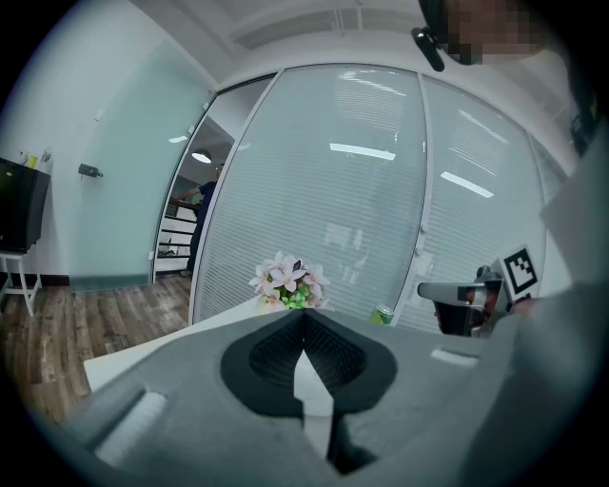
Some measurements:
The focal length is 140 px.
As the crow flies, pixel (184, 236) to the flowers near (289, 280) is 2496 millimetres.
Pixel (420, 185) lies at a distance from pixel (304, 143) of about 610 millimetres.
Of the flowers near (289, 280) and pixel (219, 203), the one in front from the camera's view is the flowers near (289, 280).
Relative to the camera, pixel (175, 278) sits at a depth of 1568 millimetres.
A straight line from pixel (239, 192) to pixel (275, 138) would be 390 millimetres long.
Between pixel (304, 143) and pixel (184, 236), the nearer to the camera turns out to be pixel (304, 143).
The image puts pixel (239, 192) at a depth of 774 millimetres.
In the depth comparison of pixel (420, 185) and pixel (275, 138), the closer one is pixel (420, 185).
